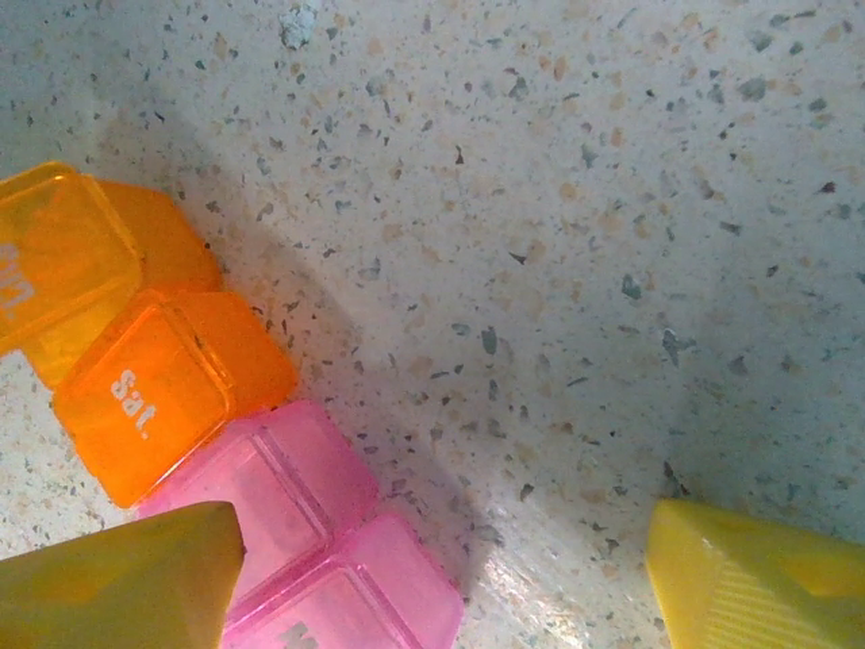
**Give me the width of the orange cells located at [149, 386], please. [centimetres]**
2.8 centimetres.

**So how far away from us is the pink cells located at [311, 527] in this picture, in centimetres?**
9.1 centimetres.

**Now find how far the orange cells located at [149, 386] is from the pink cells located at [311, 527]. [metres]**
0.039 metres.

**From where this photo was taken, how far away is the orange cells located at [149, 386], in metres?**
0.095 metres.

